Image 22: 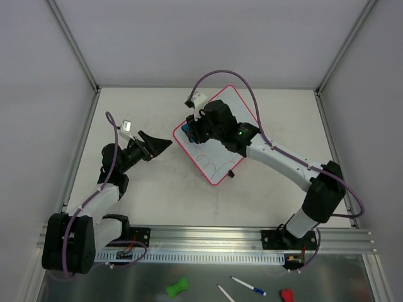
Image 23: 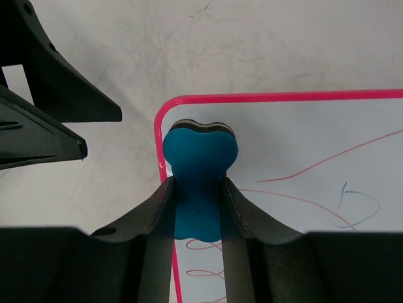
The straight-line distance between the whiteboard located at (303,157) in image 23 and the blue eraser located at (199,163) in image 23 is 4.3 inches.
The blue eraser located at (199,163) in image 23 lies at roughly 5.3 inches from the camera.
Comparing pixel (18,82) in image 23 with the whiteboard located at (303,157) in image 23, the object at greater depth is pixel (18,82) in image 23.
